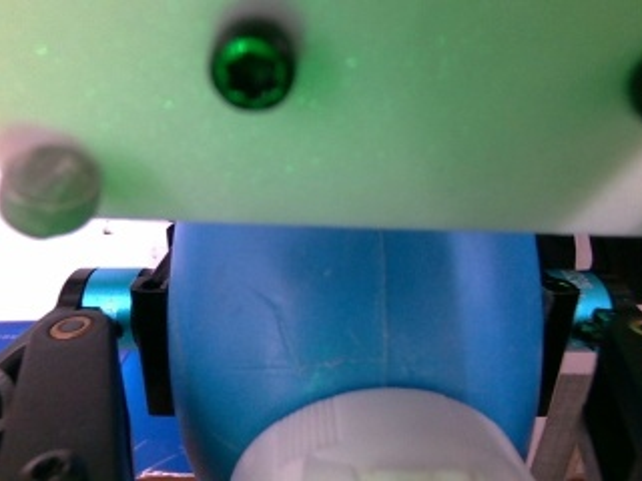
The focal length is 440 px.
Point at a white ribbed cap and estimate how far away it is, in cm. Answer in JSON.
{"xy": [374, 435], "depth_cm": 5.5}
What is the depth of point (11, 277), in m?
0.364
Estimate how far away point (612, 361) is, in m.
0.069
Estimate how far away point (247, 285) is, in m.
0.064
